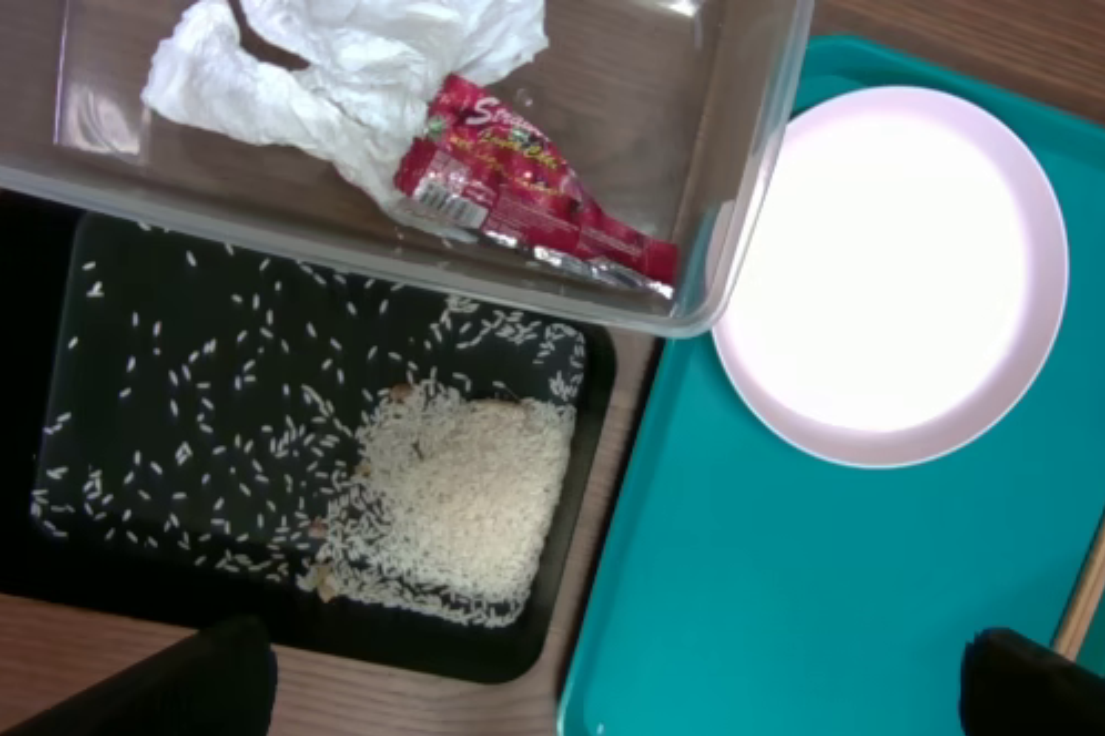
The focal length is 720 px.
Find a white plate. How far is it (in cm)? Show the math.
Position in the image: (888, 331)
Edges: (839, 461), (969, 103)
Size in pixels = sqrt((969 - 839)**2 + (461 - 103)**2) = 381 px
Physical size ~ 18.6 cm
Distance = focal length * physical size / size in pixels = 720 * 18.6 / 381 = 35.1 cm
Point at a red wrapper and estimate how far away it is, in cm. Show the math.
Position in the image: (489, 178)
Edges: (425, 136), (675, 266)
Size in pixels = sqrt((675 - 425)**2 + (266 - 136)**2) = 282 px
Physical size ~ 12.4 cm
Distance = focal length * physical size / size in pixels = 720 * 12.4 / 282 = 31.7 cm
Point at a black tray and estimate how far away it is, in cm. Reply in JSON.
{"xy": [9, 557], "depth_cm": 34.5}
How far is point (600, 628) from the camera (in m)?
0.386
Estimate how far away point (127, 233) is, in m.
0.332
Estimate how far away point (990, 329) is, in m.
0.380
